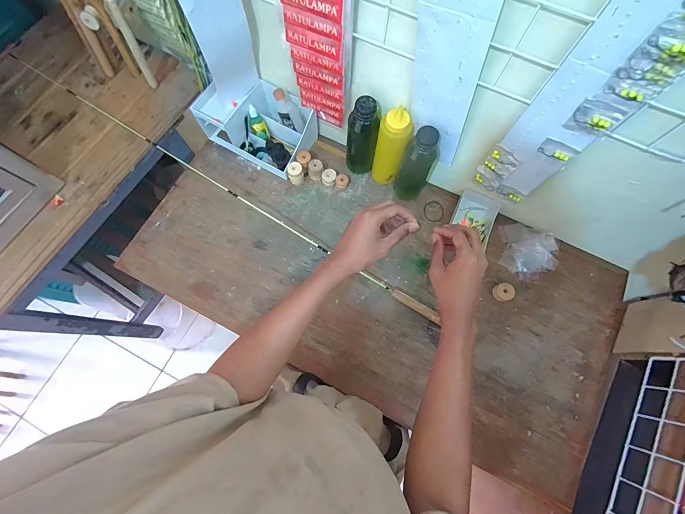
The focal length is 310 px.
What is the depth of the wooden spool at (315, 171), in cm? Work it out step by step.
Endpoints: (315, 158), (315, 180)
True size ≈ 5.0 cm
Size in the image = 180 − 158 = 22 px
Distance from the camera = focal length × true size ÷ size in the image = 310 × 5.0 ÷ 22 = 70.5 cm
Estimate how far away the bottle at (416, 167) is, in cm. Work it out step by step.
Endpoints: (433, 126), (401, 199)
True size ≈ 16.1 cm
Size in the image = √((433 − 401)² + (199 − 126)²) = 80 px
Distance from the camera = focal length × true size ÷ size in the image = 310 × 16.1 ÷ 80 = 62.4 cm
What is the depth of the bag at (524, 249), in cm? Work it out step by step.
Endpoints: (498, 261), (558, 261)
True size ≈ 12.7 cm
Size in the image = 558 − 498 = 60 px
Distance from the camera = focal length × true size ÷ size in the image = 310 × 12.7 ÷ 60 = 65.6 cm
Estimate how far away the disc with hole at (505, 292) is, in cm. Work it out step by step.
Endpoints: (491, 292), (515, 292)
True size ≈ 5.0 cm
Size in the image = 515 − 491 = 24 px
Distance from the camera = focal length × true size ÷ size in the image = 310 × 5.0 ÷ 24 = 64.6 cm
